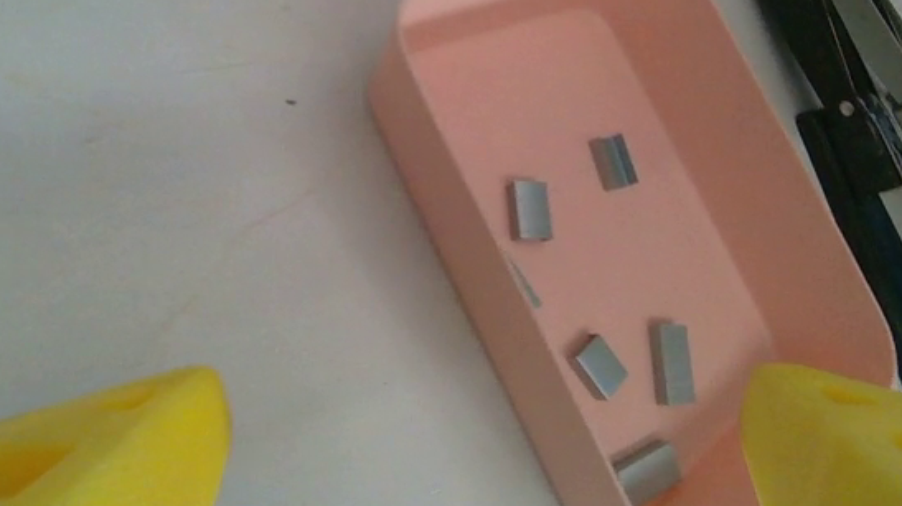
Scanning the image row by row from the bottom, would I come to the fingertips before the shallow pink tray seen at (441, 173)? yes
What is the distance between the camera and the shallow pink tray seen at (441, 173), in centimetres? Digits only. 17.3
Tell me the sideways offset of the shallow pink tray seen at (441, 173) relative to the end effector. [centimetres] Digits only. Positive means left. 1.1
